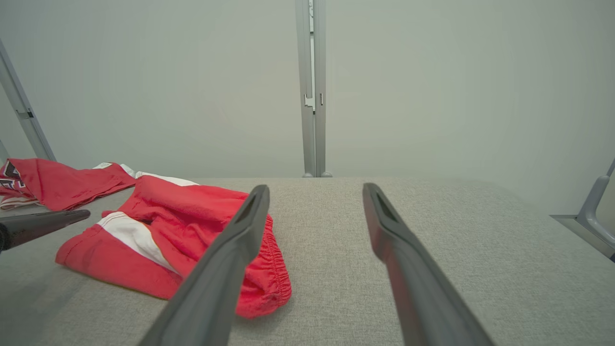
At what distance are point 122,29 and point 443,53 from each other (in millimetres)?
931

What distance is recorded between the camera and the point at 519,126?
713 mm

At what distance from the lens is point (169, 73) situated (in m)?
0.716

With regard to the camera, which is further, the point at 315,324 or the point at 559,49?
the point at 559,49

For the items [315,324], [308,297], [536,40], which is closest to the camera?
[315,324]

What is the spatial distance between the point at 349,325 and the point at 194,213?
0.712 feet

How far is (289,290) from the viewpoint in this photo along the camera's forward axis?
0.226 metres

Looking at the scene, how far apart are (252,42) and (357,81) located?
322 millimetres

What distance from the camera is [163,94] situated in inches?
29.31

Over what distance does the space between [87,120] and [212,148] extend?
0.452m

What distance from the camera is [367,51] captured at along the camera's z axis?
0.663 m

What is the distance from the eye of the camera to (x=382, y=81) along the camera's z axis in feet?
2.273

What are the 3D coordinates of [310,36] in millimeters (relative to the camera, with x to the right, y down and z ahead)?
(10, -380, 657)

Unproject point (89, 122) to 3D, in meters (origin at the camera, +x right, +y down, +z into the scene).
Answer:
(-0.764, -0.173, 0.799)

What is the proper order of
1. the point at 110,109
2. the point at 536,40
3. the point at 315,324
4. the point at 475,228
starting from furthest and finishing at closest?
the point at 110,109, the point at 536,40, the point at 475,228, the point at 315,324

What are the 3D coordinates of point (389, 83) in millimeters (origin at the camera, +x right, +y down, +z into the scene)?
(243, -262, 694)

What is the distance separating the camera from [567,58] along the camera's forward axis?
626 millimetres

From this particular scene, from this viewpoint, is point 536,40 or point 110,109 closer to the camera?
point 536,40

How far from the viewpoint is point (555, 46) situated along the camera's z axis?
0.617m

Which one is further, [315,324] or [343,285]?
[343,285]

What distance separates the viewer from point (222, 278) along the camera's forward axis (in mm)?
66

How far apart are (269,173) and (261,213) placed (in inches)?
29.51

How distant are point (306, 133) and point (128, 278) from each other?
603mm
